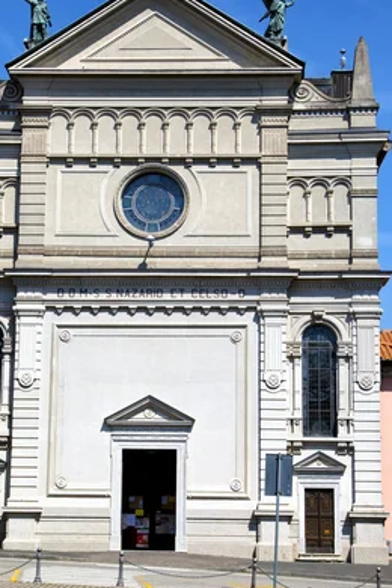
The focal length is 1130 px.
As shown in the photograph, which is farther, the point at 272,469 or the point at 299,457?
the point at 299,457

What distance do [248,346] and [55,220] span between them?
790 cm

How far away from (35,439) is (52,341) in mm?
3351

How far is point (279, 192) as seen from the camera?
127 feet

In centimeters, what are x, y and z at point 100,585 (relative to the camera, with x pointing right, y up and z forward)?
(-225, -685, 2638)

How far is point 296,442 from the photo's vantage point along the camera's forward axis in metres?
37.8

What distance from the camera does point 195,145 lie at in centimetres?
3942

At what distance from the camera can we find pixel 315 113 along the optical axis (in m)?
40.2

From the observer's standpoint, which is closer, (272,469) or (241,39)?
(272,469)

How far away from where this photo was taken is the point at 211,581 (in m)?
28.9

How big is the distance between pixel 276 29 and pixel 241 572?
1990cm

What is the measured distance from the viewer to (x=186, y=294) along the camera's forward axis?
1508 inches

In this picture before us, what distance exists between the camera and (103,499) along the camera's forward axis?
37.2 meters

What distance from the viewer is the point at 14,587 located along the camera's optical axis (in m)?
24.7

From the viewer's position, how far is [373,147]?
3970cm

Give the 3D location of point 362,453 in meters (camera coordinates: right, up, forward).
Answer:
(5.55, -5.30, 37.78)

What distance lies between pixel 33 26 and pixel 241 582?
2265 centimetres

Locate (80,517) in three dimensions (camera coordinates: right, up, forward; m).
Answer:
(-3.79, -7.36, 36.97)

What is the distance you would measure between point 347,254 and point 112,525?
12194mm

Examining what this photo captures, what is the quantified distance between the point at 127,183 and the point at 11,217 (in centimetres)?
424
